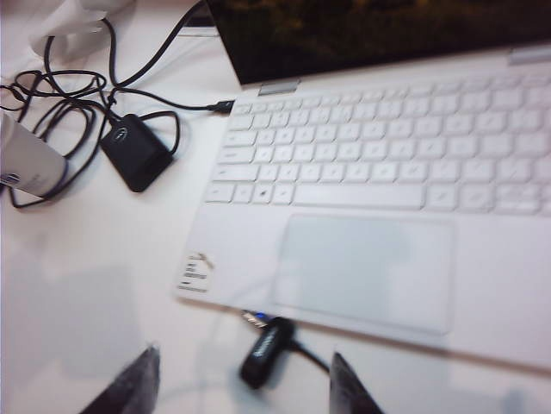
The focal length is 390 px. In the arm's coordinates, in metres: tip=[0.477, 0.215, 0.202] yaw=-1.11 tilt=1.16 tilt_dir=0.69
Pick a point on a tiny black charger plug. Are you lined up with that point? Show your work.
Tiny black charger plug: at (276, 336)
Where the gripper would land if it went straight down: (399, 411)
Offset right in the image ≈ -0.070 m
Offset up in the image ≈ 0.043 m
Image right, in the arm's axes = (cos(yaw), sin(yaw)) = (cos(-1.11), sin(-1.11)) = (0.445, -0.896)
Image up, in the arm's axes = (-sin(yaw), cos(yaw)) = (0.896, 0.445)
Move = offset right × image right + offset up × image up = -0.070 × (0.445, -0.896) + 0.043 × (0.896, 0.445) = (0.007, 0.082) m
Target = tip + move = (0.477, 0.215) + (0.007, 0.082) = (0.484, 0.297) m
Length of the move = √(0.007² + 0.082²) = 0.082 m
Lined up (within 0.02 m)? 0.082 ≥ 0.02, so no
